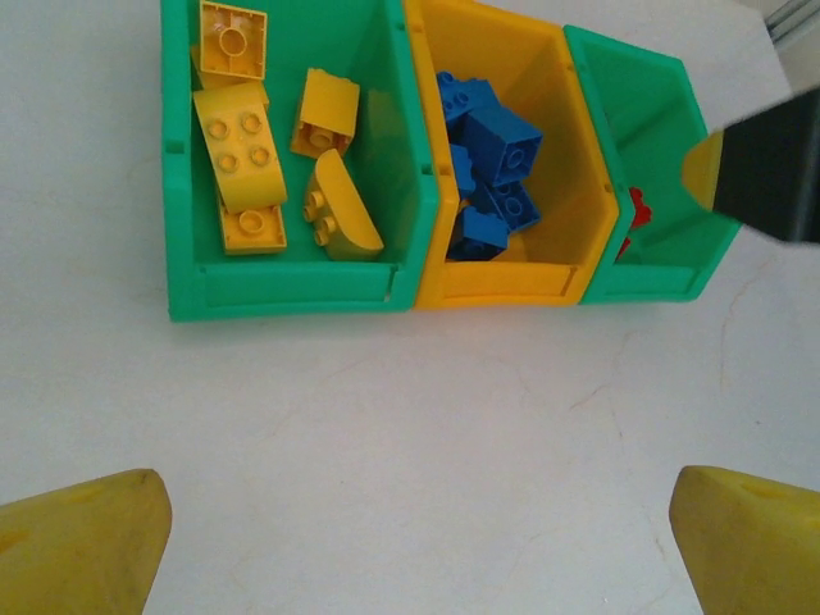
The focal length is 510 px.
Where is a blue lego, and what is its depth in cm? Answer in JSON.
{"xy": [502, 144], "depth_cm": 29.9}
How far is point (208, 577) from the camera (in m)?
0.223
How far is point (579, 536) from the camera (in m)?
0.310
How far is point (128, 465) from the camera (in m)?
0.224
